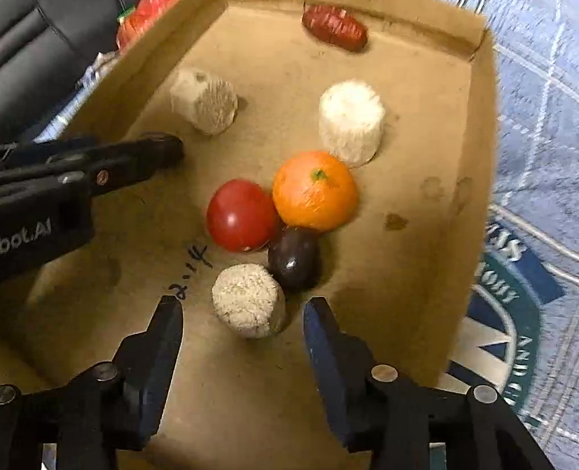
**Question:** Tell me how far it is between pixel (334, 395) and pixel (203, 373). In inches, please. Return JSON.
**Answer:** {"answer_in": 3.2}

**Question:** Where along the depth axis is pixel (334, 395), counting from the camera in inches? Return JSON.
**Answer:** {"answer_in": 3.2}

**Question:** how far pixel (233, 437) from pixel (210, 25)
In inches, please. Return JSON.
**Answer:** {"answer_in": 10.6}

